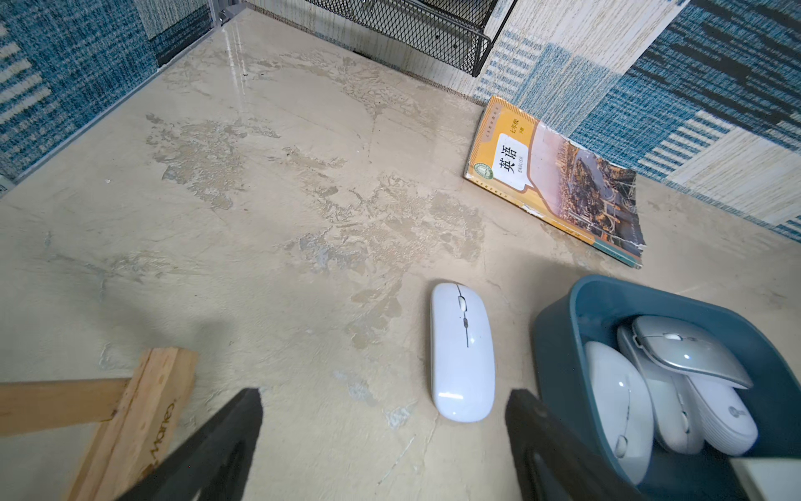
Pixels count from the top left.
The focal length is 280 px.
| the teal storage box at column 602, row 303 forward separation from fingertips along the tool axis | 16.6 cm. |
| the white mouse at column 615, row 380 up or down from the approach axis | Down. |
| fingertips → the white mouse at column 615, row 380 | 26.4 cm. |
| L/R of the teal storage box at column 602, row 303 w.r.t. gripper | Right. |
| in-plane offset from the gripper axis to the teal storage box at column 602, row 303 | Right: 22.0 cm / down: 9.3 cm. |
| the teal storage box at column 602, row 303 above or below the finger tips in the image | Above. |
